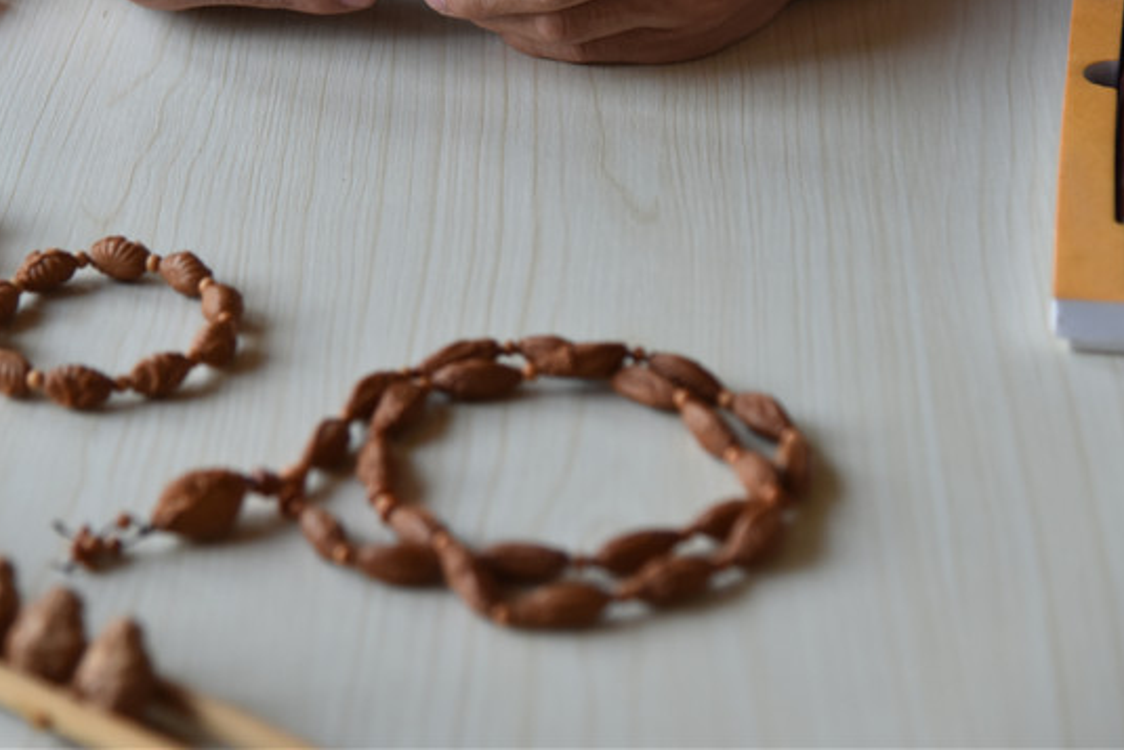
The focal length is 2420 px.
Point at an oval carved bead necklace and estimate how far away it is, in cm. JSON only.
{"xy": [511, 564], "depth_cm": 54.3}
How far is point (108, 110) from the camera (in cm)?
67.5
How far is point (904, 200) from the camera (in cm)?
63.3
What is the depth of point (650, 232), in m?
0.63
